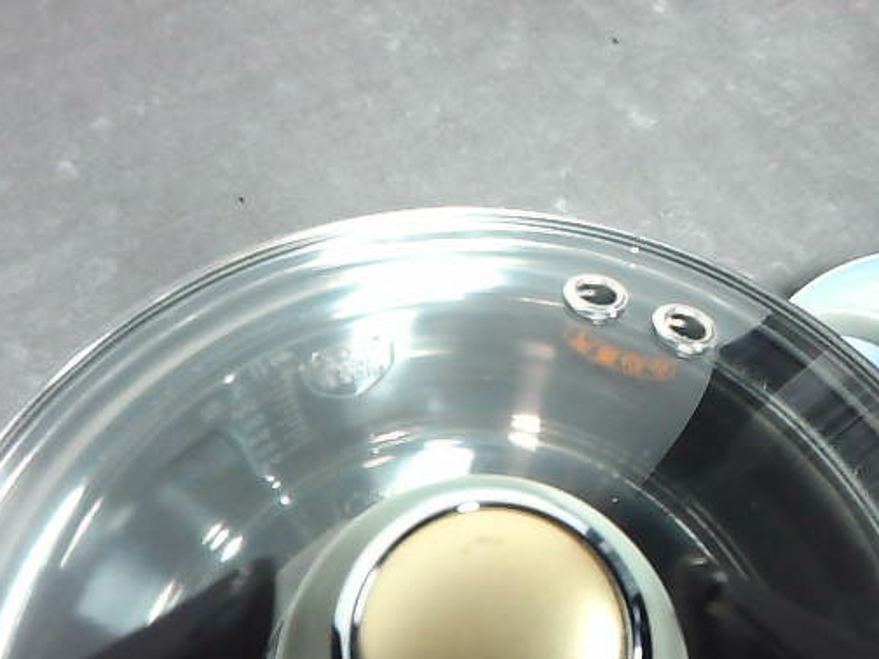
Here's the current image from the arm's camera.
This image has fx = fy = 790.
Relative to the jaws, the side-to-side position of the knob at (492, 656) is 0.2 centimeters to the right.
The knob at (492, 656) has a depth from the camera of 11.6 centimeters.
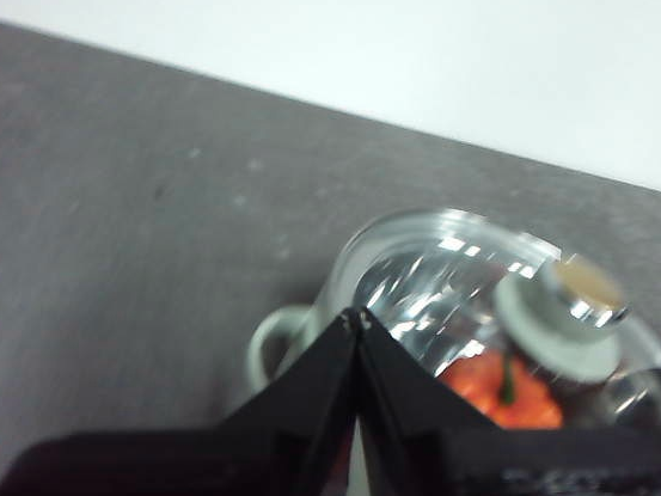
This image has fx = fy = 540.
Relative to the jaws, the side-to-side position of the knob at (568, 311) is 10.4 centimeters to the right.
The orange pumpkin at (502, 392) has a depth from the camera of 30.5 centimeters.
